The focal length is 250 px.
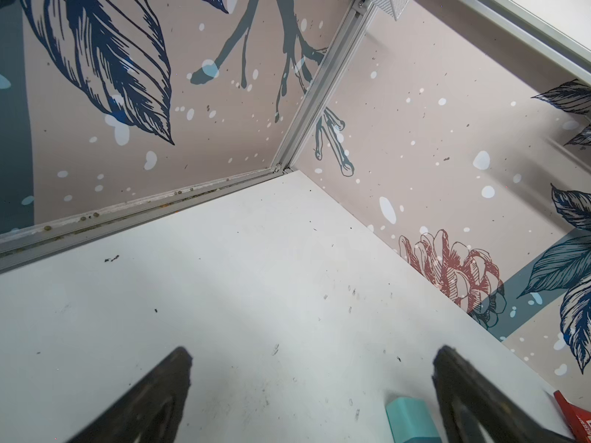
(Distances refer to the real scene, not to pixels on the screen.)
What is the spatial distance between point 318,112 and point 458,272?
46.7 cm

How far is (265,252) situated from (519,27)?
0.513 meters

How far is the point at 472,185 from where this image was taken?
1.601 feet

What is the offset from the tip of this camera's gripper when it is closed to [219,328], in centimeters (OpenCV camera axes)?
(-7.5, 4.3, 14.3)

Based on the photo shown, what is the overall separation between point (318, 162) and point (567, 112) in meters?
0.466

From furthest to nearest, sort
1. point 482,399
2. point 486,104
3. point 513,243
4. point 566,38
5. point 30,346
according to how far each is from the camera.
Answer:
point 513,243 → point 486,104 → point 566,38 → point 30,346 → point 482,399

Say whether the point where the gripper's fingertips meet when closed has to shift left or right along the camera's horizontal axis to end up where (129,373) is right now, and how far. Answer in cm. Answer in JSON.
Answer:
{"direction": "left", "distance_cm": 12.2}

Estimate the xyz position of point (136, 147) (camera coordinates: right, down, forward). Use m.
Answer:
(-0.187, -0.083, 0.306)

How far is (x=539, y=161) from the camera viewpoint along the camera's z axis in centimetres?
43.1

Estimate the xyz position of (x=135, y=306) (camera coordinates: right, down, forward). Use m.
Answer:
(-0.132, 0.066, 0.217)

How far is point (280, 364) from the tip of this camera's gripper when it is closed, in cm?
16.8

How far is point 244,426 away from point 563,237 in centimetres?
61.9

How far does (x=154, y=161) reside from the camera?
341 millimetres

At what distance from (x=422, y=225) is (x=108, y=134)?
1.854 feet

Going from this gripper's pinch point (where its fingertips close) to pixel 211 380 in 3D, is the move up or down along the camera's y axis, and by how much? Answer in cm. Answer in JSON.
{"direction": "down", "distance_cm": 7.0}

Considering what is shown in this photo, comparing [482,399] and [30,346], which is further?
[30,346]

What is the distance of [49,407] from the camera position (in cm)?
15.8

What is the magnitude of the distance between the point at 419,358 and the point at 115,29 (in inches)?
19.09

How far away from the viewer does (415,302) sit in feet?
1.445

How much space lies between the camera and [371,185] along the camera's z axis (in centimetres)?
57.5

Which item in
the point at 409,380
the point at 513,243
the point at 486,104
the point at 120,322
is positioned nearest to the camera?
the point at 120,322

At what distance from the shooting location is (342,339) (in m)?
0.300

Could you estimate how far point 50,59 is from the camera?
0.654ft

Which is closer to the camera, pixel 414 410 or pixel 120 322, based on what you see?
pixel 120 322

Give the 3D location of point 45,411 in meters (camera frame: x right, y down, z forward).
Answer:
(-0.144, 0.103, 0.156)

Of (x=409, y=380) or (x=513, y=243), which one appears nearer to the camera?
(x=409, y=380)

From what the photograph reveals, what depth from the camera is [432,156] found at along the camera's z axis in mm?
504
